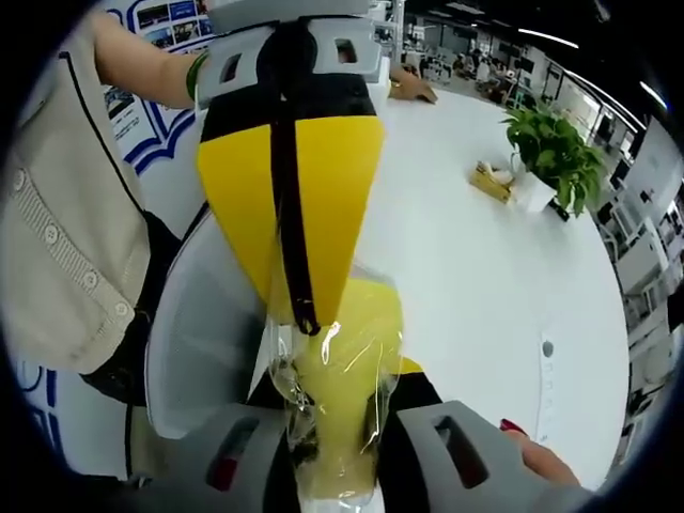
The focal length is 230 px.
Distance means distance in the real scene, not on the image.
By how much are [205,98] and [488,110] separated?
1696 mm

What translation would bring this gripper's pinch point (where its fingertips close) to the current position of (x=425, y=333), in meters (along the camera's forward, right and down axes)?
(0.237, 0.135, 0.088)

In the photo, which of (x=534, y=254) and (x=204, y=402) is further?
(x=534, y=254)

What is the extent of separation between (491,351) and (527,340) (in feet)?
0.349

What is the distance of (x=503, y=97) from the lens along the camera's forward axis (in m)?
3.097

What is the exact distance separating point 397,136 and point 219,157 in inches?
32.86

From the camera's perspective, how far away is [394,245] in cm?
47.1

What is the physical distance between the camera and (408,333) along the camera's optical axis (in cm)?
36.7

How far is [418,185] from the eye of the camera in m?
0.578

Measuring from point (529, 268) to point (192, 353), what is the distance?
735 mm

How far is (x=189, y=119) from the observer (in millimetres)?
1132

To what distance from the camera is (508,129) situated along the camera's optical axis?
497 millimetres

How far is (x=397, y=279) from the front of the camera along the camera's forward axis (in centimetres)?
42.8

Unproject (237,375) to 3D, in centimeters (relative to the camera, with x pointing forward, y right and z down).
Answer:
(33.0, -19.0, 22.0)

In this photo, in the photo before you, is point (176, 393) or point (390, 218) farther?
point (390, 218)

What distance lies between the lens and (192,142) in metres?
1.266

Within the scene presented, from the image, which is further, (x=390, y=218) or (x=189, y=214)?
(x=189, y=214)

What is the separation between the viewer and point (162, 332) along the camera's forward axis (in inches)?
9.62

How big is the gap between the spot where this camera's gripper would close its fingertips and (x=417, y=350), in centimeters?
27.5

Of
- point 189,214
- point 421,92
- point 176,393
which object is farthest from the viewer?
point 189,214

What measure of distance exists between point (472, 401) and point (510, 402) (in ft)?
0.306

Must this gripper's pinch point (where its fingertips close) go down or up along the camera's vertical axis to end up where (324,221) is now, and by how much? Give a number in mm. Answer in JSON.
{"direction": "up", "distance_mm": 63}

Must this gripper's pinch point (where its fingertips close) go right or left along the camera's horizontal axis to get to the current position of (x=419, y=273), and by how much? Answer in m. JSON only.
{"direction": "right", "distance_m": 0.140}

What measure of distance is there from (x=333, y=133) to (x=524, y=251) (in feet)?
2.025

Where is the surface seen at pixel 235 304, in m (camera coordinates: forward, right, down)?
(0.374, -0.198, 0.093)

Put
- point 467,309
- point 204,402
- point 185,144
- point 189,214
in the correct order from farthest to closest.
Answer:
1. point 189,214
2. point 185,144
3. point 467,309
4. point 204,402

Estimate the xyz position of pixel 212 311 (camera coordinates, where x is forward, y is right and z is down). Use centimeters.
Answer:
(33.1, -22.6, 9.9)
